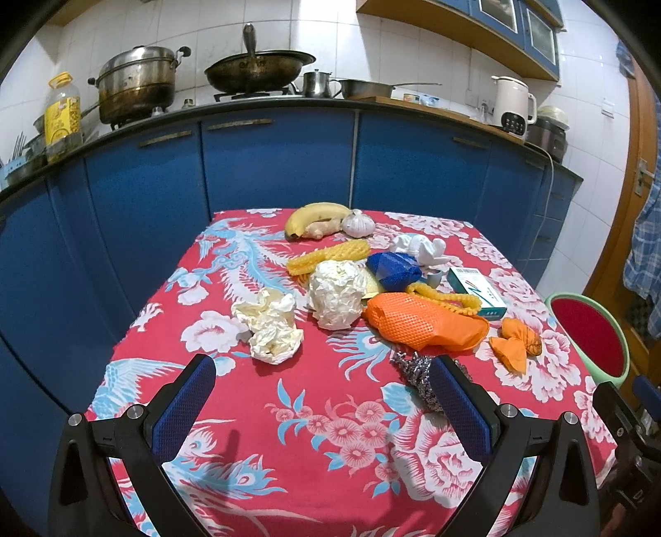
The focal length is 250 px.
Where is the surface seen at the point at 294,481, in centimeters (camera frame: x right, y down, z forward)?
(-2.0, 13.1, 13.1)

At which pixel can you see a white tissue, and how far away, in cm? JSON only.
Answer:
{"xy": [423, 248], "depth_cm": 31.8}

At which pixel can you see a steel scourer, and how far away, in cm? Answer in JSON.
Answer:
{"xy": [412, 373], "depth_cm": 19.0}

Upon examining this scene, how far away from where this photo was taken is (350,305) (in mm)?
229

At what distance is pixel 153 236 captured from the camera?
1.941ft

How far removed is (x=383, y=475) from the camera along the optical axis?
135mm

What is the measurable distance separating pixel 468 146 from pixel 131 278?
1.130 meters

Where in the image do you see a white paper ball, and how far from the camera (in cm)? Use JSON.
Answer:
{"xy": [337, 295], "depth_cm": 22.3}

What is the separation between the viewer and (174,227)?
59.6 cm

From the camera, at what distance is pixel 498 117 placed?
2.284ft

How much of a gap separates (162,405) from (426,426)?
7.11 inches

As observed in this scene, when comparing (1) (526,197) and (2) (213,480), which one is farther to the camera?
(1) (526,197)

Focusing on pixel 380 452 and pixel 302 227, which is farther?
pixel 302 227

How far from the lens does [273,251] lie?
0.373 meters

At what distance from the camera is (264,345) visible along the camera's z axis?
0.625 feet

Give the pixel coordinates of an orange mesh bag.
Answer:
[421, 321]

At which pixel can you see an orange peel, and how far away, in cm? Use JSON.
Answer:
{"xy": [515, 340], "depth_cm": 21.3}

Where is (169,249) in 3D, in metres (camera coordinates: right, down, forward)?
(-0.445, -0.094, 0.627)

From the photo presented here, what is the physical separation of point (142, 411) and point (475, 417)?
11.1 cm

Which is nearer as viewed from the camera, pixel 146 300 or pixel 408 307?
pixel 408 307

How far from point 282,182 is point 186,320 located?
458 millimetres

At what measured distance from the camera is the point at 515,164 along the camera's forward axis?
65.5cm

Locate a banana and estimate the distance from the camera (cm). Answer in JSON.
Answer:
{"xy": [316, 217], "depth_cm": 43.6}
